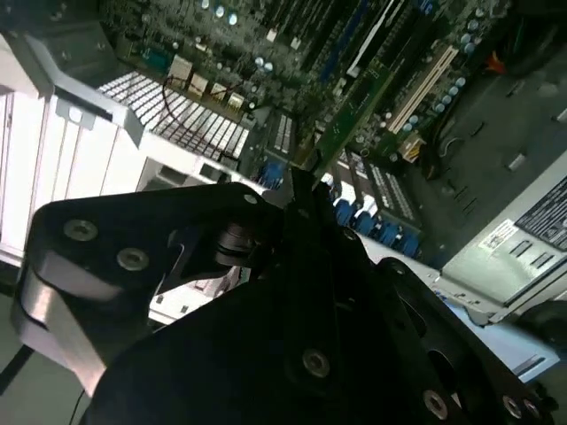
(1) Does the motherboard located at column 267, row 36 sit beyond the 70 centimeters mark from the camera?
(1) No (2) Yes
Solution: 1
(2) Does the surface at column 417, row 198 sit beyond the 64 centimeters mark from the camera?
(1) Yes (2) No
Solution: 2
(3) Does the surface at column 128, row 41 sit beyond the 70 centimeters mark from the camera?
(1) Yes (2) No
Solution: 2
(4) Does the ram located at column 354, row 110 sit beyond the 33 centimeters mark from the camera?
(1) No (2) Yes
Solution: 1
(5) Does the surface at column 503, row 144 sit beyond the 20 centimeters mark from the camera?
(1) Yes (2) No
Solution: 1
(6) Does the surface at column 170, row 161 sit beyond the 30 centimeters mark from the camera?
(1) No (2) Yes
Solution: 1
